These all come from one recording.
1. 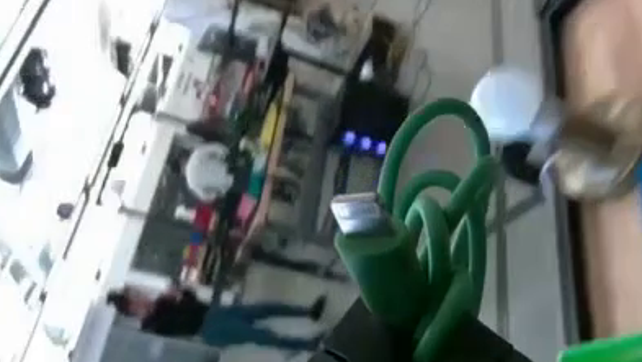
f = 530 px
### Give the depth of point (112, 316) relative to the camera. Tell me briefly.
The camera is 3.50m from point (112, 316).

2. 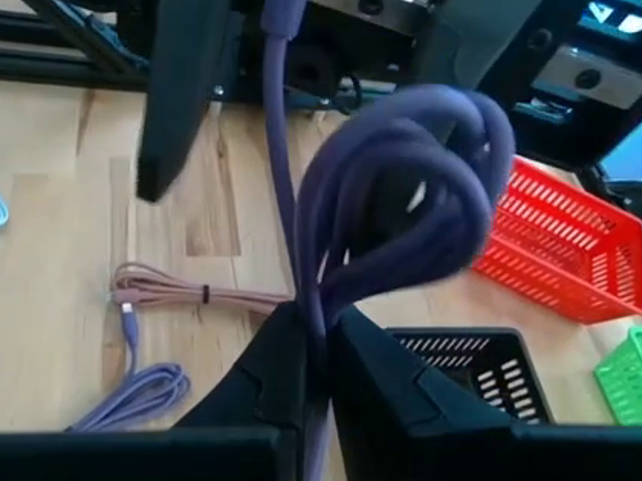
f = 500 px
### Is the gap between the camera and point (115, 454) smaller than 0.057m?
Yes.

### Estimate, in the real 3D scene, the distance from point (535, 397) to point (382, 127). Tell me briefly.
Somewhere around 0.33m.

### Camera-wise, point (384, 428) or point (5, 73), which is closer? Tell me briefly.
Looks like point (384, 428).

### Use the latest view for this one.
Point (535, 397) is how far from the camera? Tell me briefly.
Somewhere near 0.36m.

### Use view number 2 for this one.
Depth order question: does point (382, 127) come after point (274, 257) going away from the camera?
No.

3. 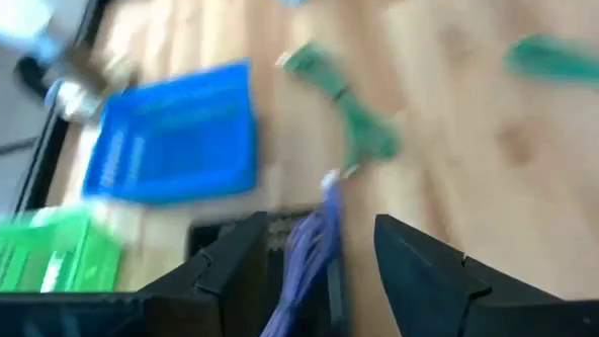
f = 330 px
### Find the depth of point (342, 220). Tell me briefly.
Point (342, 220) sits about 0.27m away.

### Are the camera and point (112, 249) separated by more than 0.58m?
No.

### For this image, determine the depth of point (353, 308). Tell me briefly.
It's 0.24m away.

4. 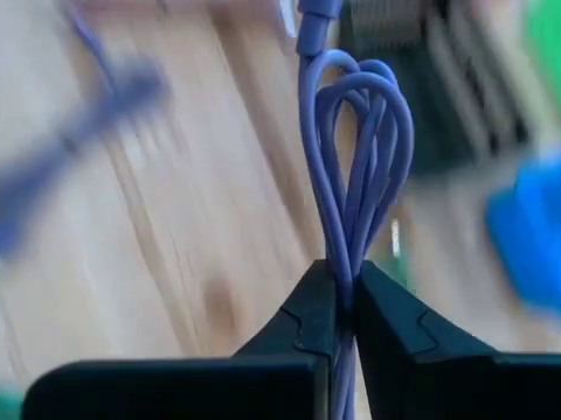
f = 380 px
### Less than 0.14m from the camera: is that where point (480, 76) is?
No.

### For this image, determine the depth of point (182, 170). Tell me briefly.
It's roughly 0.27m from the lens.

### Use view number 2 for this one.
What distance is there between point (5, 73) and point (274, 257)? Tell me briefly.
0.29m

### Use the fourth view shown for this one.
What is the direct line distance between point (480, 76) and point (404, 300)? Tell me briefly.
Estimated: 0.30m.

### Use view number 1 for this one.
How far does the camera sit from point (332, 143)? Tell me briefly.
It's roughly 3.70m from the lens.

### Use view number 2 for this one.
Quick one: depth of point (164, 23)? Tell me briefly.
0.08m, roughly.

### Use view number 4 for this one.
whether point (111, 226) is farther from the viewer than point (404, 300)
Yes.

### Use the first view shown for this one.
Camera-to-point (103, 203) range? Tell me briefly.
I'd estimate 3.89m.

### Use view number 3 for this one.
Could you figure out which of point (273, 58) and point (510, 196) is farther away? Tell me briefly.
Point (273, 58), it's more distant.

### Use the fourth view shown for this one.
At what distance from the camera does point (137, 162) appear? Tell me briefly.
Its depth is about 0.26m.

